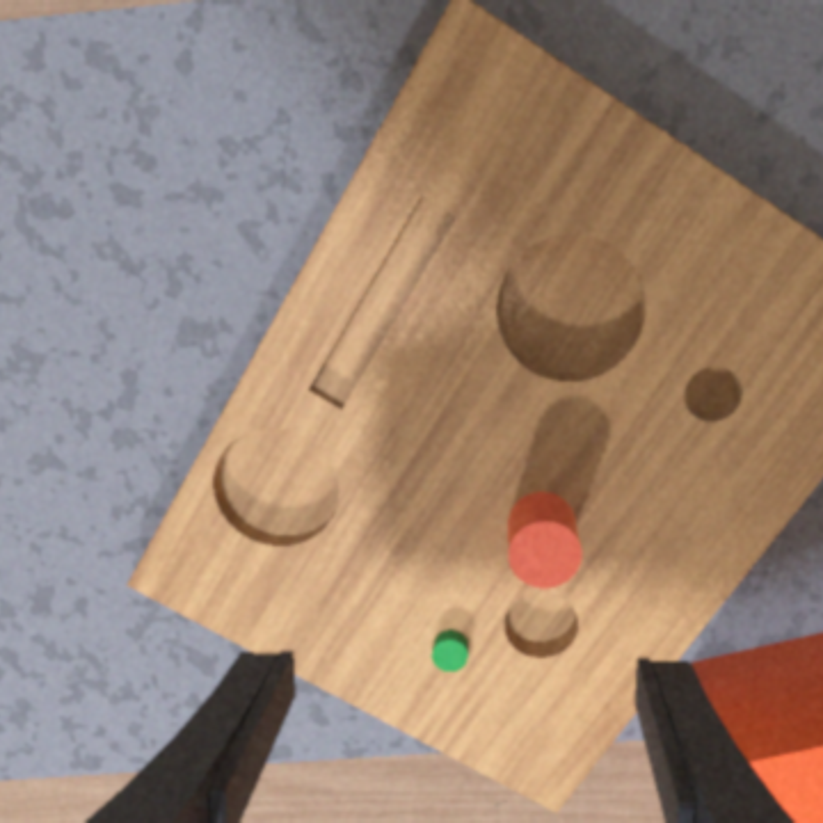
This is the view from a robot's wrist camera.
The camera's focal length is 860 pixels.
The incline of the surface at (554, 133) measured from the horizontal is 0 deg.
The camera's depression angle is 72 deg.
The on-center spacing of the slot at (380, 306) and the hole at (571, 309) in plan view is 5.1 cm.
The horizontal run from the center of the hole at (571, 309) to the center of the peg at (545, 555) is 6.2 cm.
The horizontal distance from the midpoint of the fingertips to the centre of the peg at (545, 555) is 2.7 cm.
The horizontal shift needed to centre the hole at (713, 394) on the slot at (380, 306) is 9.3 cm.
